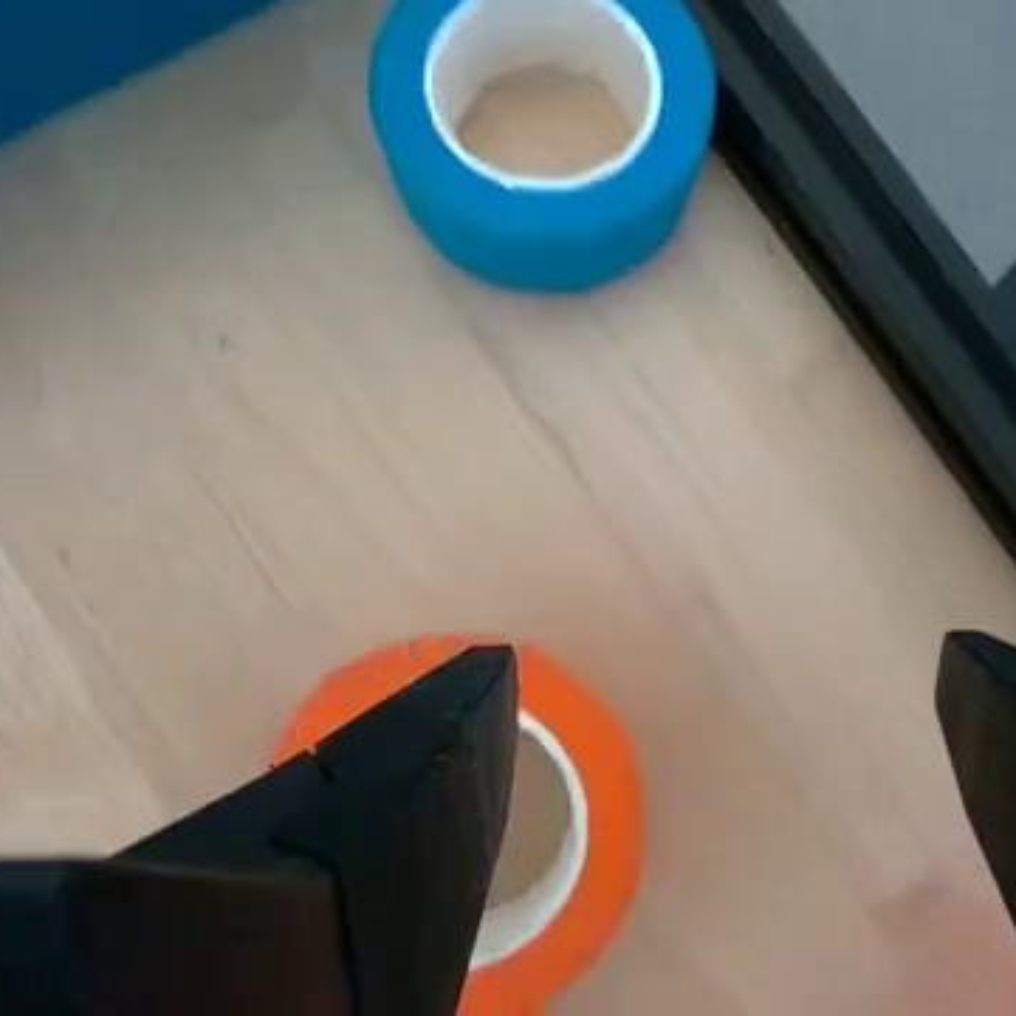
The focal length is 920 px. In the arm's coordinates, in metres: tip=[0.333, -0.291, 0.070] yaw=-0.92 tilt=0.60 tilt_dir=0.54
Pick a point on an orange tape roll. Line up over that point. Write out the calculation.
Orange tape roll: pixel (602, 822)
Going straight down, the gripper lands at: (666, 689)
Offset right in the picture ≈ -0.013 m
Offset up in the picture ≈ -0.022 m
Picture right, in the arm's axes = (cos(yaw), sin(yaw)) = (cos(-0.92), sin(-0.92)) = (0.606, -0.796)
Picture up, in the arm's axes = (-sin(yaw), cos(yaw)) = (0.796, 0.606)
Move = offset right * picture right + offset up * picture up = -0.013 * (0.606, -0.796) + (-0.022) * (0.796, 0.606) = (-0.025, -0.003) m
Goal = tip + move = (0.333, -0.291) + (-0.025, -0.003) = (0.308, -0.294) m
Distance to move = sqrt((-0.025)^2 + (-0.003)^2) = 0.025 m
Lined up before moving (within 0.02 m)? 0.025 >= 0.02, so no
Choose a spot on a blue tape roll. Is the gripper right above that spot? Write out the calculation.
Blue tape roll: pixel (543, 128)
Going straight down, the gripper lands at: (666, 689)
Offset right in the picture ≈ -0.026 m
Offset up in the picture ≈ 0.114 m
Picture right, in the arm's axes = (cos(yaw), sin(yaw)) = (cos(-0.92), sin(-0.92)) = (0.606, -0.796)
Picture up, in the arm's axes = (-sin(yaw), cos(yaw)) = (0.796, 0.606)
Move = offset right * picture right + offset up * picture up = -0.026 * (0.606, -0.796) + 0.114 * (0.796, 0.606) = (0.075, 0.090) m
Goal = tip + move = (0.333, -0.291) + (0.075, 0.090) = (0.408, -0.201) m
Distance to move = sqrt(0.075^2 + 0.090^2) = 0.117 m
Lined up (within 0.02 m)? 0.117 >= 0.02, so no
